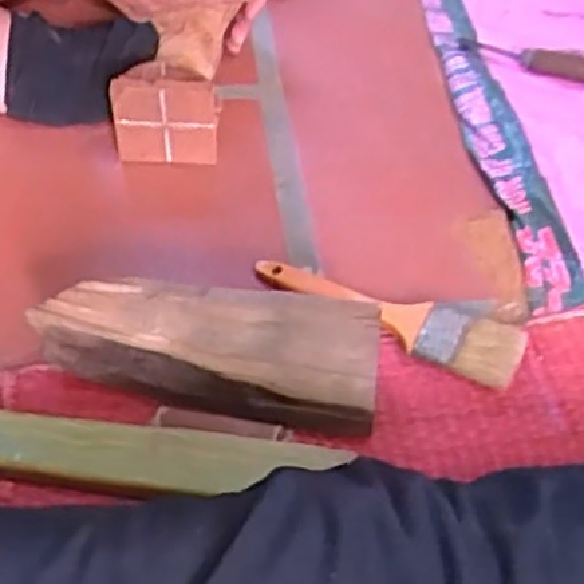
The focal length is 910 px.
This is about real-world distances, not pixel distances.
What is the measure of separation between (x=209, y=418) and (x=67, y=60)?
0.318m

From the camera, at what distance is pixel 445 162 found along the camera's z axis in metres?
0.693

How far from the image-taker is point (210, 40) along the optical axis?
2.322ft

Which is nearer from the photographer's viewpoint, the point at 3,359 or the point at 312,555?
the point at 312,555

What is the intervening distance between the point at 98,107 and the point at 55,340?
0.235 meters

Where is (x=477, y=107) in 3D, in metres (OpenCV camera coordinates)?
(0.146, -0.145, 0.712)

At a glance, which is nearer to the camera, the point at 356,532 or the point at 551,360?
the point at 356,532

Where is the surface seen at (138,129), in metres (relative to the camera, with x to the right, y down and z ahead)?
(-0.110, -0.117, 0.653)

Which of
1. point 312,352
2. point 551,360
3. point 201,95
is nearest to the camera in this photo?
point 312,352

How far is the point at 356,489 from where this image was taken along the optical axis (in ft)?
1.235

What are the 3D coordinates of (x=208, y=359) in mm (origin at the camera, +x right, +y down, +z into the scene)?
(-47, 38, 513)

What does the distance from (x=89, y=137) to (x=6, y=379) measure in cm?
22.5

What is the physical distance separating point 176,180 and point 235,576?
1.290 feet

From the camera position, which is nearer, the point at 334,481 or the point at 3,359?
the point at 334,481

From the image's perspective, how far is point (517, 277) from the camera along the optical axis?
611 millimetres

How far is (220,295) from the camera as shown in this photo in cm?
51.7

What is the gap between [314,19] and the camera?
2.559 ft

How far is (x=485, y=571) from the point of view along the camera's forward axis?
0.381 m

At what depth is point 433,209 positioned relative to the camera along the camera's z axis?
66.0 centimetres

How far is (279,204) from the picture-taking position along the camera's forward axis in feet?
2.230

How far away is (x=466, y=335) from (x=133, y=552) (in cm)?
28.1

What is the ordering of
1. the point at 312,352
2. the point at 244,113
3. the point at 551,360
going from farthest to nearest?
the point at 244,113
the point at 551,360
the point at 312,352

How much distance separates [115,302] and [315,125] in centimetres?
28.0
